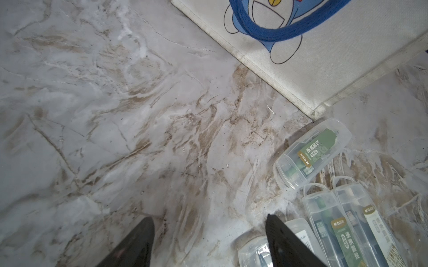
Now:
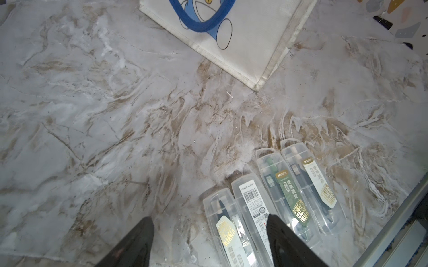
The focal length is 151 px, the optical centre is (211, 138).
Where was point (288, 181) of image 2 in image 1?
[347, 233]
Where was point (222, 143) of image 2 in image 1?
[261, 171]
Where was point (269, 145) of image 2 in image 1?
[317, 181]
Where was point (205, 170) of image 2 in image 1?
[239, 207]
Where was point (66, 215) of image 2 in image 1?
[43, 256]
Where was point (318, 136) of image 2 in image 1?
[372, 175]
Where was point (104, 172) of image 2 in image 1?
[105, 195]
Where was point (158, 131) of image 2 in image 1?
[182, 145]
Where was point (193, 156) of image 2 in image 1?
[224, 186]
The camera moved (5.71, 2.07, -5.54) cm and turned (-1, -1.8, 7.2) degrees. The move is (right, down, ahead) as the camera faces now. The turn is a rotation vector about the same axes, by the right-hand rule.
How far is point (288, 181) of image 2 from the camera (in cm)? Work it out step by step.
Same point in image 1: (347, 233)
Lens distortion: small, but non-square pixels can throw off triangulation
Depth by eye ≈ 22.4 cm
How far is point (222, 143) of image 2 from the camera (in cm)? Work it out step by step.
Same point in image 1: (261, 171)
Lens distortion: small
Corrected for the turn = (261, 171) rotated by (1, 1.8, -7.2) degrees = (270, 162)
Disparity in x = 270 - 222 = 48 px
Pixels from centre = 270 - 211 = 59 px
Depth = (focal length · move right - pixels from centre · move ahead) / disparity = (151 · 5.71 - 59 · (-5.54)) / 48 = (862.21 - (-326.86)) / 48 = 1189.07 / 48 = 24.8 cm
